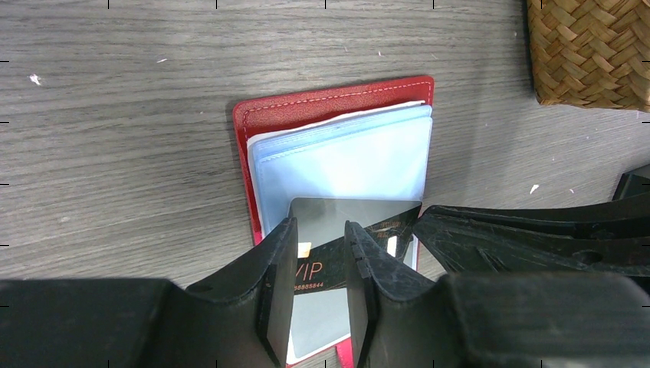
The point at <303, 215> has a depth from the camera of 6.1 in.
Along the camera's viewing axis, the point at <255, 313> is 2.4 in out.
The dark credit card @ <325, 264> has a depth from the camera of 6.8 in.
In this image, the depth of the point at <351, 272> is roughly 4.2 in.
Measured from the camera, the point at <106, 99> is 4.4 in away.
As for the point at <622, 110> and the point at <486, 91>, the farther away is the point at <622, 110>.
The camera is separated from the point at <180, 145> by 5.0 in.
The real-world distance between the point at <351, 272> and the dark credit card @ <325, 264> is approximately 2.7 in.
